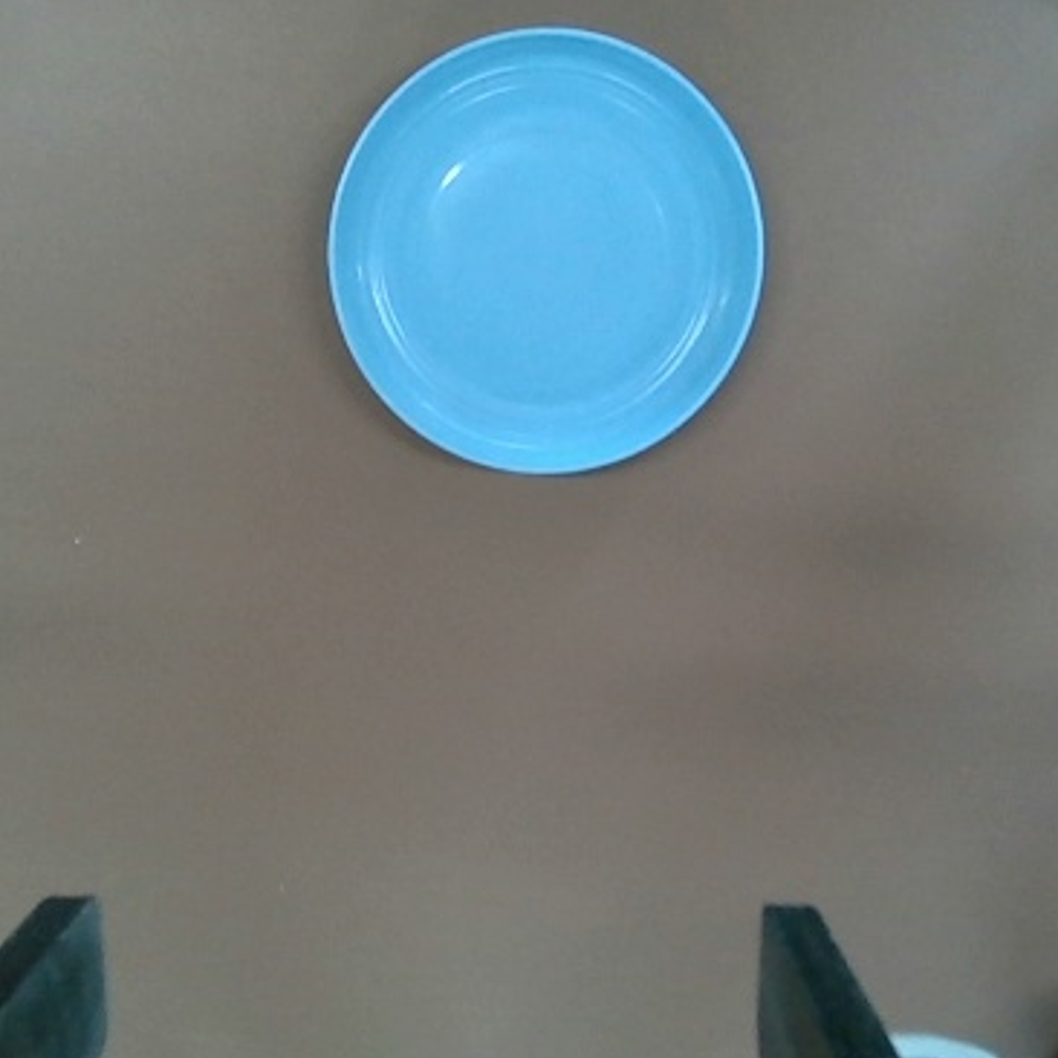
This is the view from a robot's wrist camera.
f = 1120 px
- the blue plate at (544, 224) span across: 200 millimetres
